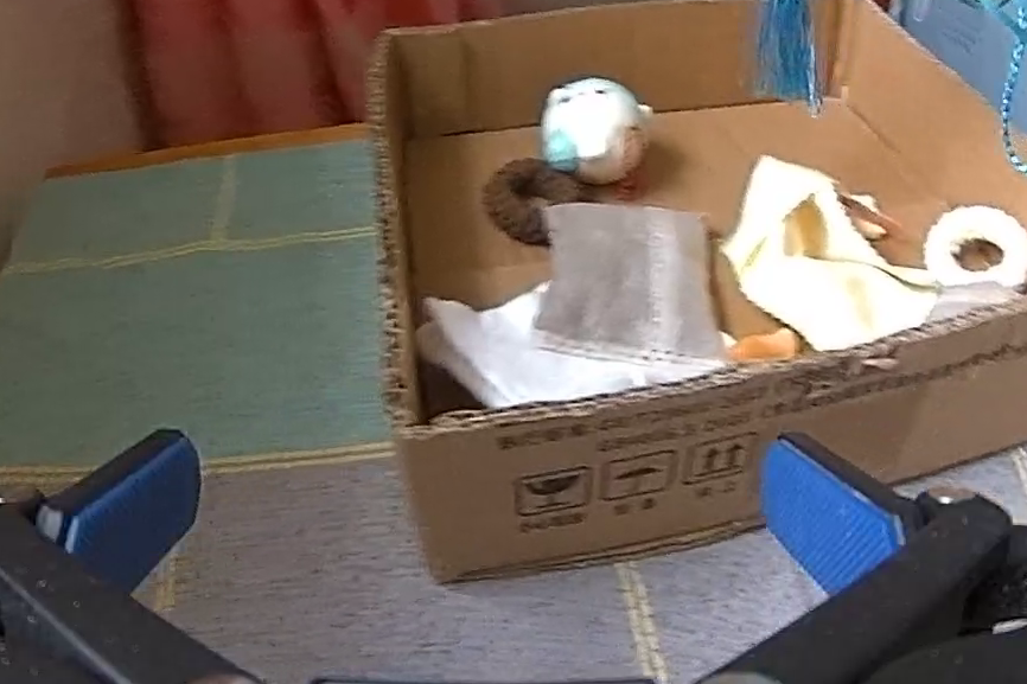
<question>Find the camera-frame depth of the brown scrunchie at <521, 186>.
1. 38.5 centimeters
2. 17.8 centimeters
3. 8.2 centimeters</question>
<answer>1</answer>
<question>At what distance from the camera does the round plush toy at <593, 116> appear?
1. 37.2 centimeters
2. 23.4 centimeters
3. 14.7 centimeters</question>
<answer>1</answer>
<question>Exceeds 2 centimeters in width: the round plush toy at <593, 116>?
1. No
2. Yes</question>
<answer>2</answer>
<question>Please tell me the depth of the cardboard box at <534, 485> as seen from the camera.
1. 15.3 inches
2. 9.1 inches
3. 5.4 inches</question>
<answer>2</answer>
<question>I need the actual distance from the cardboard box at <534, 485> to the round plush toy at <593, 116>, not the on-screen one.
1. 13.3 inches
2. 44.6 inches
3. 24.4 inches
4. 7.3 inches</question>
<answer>4</answer>
